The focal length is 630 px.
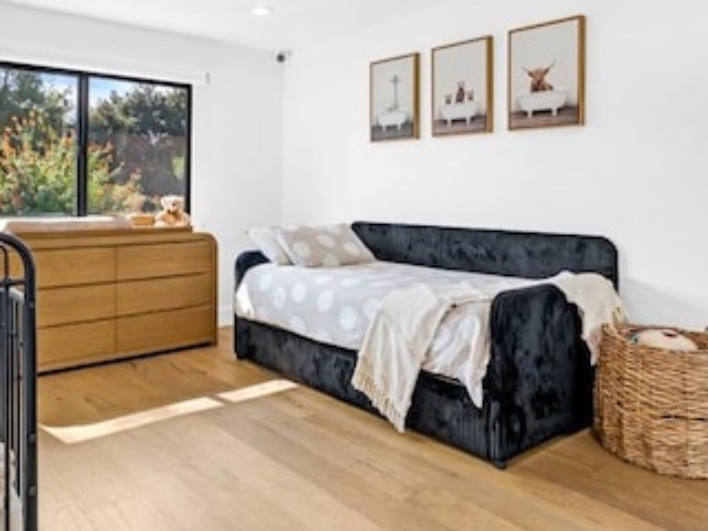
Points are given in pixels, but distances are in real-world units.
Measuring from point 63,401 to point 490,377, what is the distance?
214 centimetres

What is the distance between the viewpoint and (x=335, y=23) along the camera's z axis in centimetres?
434

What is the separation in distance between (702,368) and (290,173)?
3.48 meters

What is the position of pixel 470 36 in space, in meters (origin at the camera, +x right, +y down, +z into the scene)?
(0.71, -1.42, 3.78)

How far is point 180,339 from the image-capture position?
4.21 m

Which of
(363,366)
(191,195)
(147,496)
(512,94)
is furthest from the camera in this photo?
(191,195)

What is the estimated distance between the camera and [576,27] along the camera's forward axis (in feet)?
10.7

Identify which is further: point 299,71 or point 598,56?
point 299,71

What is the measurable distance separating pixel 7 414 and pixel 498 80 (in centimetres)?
308

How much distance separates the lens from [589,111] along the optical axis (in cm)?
329

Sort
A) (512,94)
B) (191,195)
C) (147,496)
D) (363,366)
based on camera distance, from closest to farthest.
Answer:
(147,496) < (363,366) < (512,94) < (191,195)

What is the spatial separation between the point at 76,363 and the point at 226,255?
1594 millimetres

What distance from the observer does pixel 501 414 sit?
8.61 feet

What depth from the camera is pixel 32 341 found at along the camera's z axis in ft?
5.03

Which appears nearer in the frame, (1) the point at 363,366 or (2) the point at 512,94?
(1) the point at 363,366

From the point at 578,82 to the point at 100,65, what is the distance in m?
3.09

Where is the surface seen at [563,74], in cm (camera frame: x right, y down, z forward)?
(112, -104, 336)

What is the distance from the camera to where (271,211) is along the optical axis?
5.29 m

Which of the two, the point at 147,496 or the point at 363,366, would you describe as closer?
the point at 147,496

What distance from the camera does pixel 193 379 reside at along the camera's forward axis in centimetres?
363

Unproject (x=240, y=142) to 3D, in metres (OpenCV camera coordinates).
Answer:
(-0.94, -1.02, 5.00)

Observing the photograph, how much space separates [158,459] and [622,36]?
2925 millimetres

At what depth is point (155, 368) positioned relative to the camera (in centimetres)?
382
